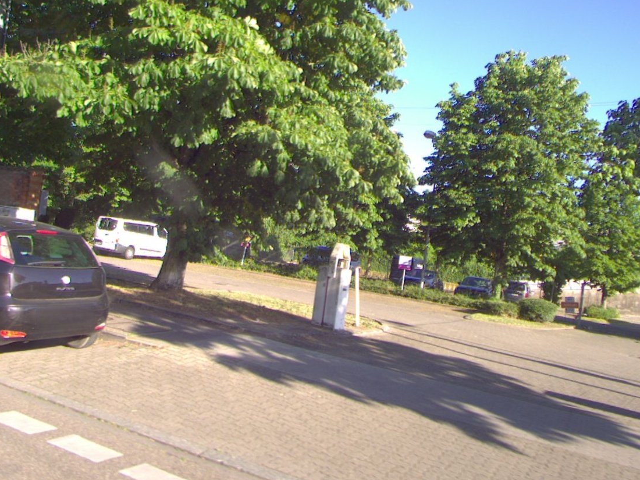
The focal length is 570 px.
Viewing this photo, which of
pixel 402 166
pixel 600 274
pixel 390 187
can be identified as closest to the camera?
pixel 402 166

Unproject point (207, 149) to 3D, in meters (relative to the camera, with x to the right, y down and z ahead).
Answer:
(-2.24, -1.71, 11.31)

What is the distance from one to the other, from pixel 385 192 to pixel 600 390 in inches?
187

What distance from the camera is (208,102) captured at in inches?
324

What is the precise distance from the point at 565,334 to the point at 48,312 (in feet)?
64.5

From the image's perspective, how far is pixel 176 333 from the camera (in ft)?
26.7

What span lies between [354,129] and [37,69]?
5737mm

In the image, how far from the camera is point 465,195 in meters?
25.6

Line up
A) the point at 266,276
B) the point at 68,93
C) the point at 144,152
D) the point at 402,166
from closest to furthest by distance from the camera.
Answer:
the point at 68,93 → the point at 402,166 → the point at 144,152 → the point at 266,276

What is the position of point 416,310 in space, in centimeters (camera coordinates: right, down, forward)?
(362, 258, 2174)

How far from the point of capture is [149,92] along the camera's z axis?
320 inches

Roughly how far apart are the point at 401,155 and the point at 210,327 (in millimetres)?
5176

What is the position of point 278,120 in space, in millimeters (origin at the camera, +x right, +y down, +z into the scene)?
(-685, -1900, 9489)

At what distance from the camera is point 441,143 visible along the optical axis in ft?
84.8

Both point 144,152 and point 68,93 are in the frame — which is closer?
point 68,93

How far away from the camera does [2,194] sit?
11.7 m

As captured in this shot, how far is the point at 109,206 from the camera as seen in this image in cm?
4299

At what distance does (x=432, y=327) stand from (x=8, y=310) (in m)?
11.4

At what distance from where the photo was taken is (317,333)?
9.78 metres

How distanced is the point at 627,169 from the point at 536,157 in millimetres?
3859

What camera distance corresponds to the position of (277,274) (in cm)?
3065

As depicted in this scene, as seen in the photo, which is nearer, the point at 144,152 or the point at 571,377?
the point at 571,377

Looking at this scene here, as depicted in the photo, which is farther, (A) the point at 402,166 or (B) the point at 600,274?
(B) the point at 600,274
